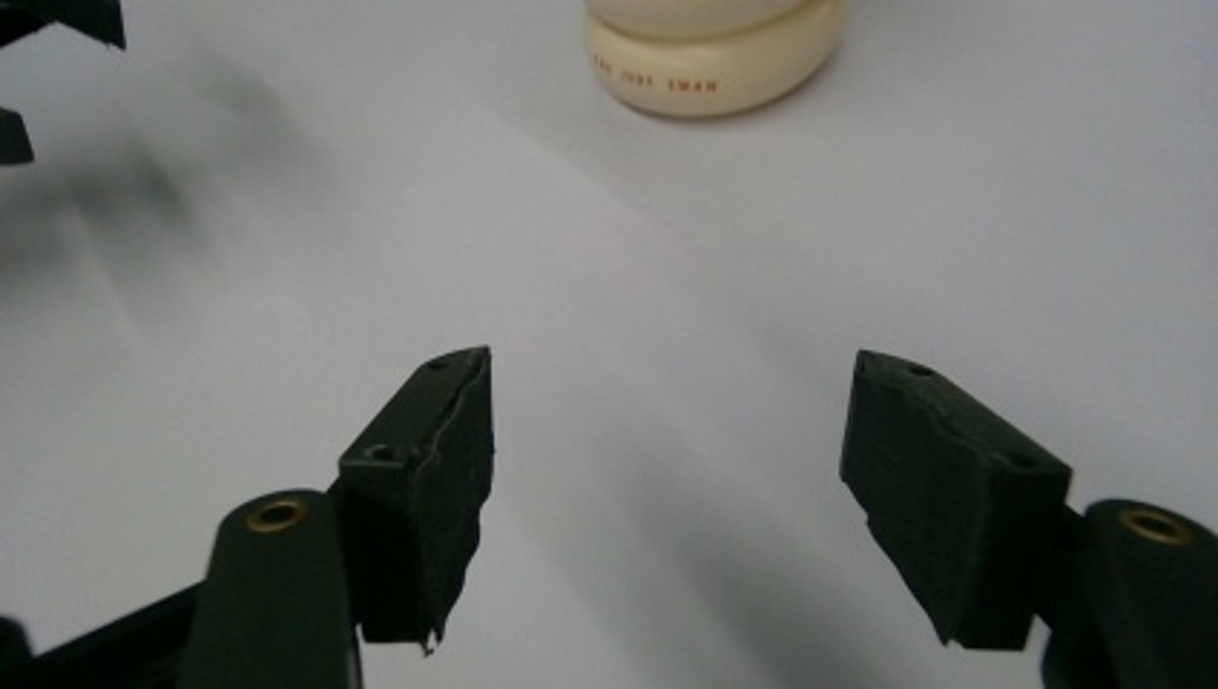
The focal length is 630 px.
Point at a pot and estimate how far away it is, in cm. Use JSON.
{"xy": [713, 67], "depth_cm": 21.6}
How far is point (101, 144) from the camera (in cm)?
33.2
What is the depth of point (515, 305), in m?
0.211
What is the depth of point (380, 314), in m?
0.222
